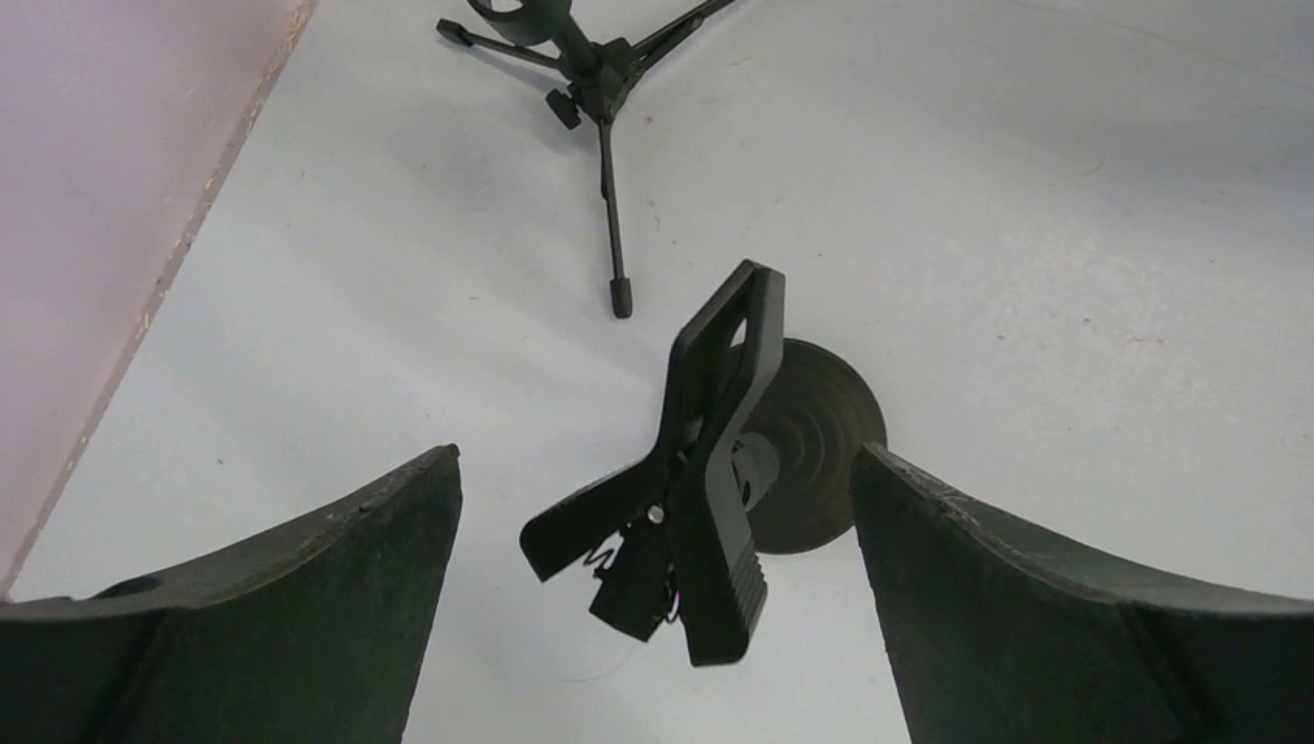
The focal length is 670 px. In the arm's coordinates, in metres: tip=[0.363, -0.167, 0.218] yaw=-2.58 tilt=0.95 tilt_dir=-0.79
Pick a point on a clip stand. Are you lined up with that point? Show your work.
Clip stand: at (682, 496)
Going straight down, the gripper lands at: (654, 457)
Error right in the picture ≈ 0.012 m
Error up in the picture ≈ -0.006 m
Picture right, in the arm's axes = (cos(yaw), sin(yaw)) = (cos(-2.58), sin(-2.58)) = (-0.846, -0.533)
Picture up, in the arm's axes = (-sin(yaw), cos(yaw)) = (0.533, -0.846)
Move = error right * picture right + error up * picture up = 0.012 * (-0.846, -0.533) + (-0.006) * (0.533, -0.846) = (-0.013, -0.001) m
Goal = tip + move = (0.363, -0.167) + (-0.013, -0.001) = (0.350, -0.168) m
Length of the move = sqrt((-0.013)^2 + (-0.001)^2) = 0.013 m
Lined up (within 0.02 m)? 0.013 < 0.02, so yes
